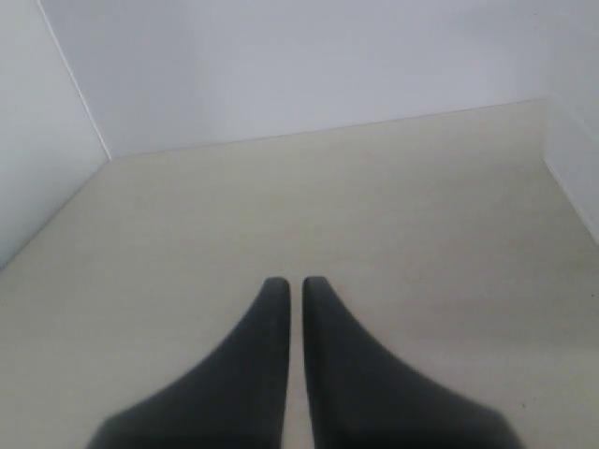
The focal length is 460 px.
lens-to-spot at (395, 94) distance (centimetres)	62.2
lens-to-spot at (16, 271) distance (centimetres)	50.1
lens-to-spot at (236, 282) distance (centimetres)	41.2
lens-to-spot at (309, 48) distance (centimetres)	59.8
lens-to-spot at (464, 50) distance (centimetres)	58.2
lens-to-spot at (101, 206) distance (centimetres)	59.5
